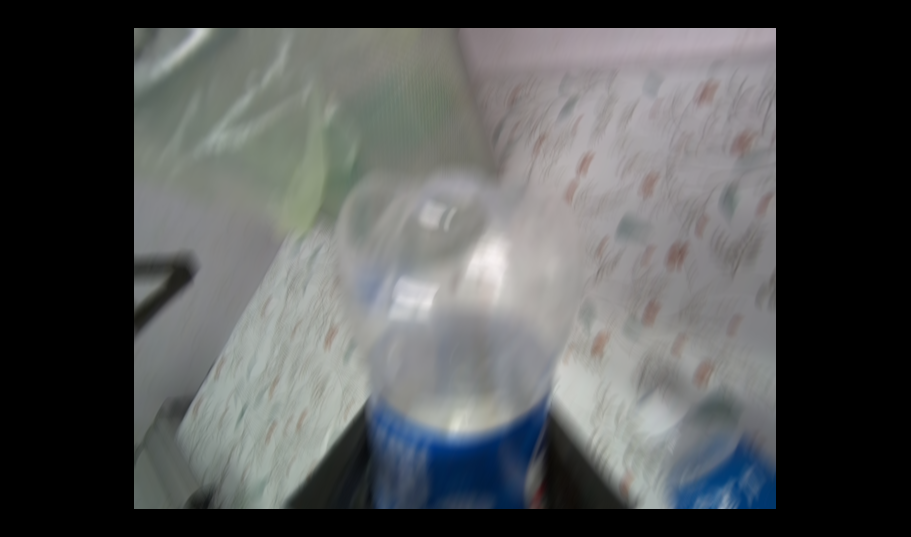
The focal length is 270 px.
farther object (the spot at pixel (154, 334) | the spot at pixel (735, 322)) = The spot at pixel (154, 334)
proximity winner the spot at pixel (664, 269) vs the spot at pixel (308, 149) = The spot at pixel (308, 149)
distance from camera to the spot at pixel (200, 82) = 0.13 m
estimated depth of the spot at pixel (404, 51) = 0.16 m
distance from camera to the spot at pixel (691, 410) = 0.22 m
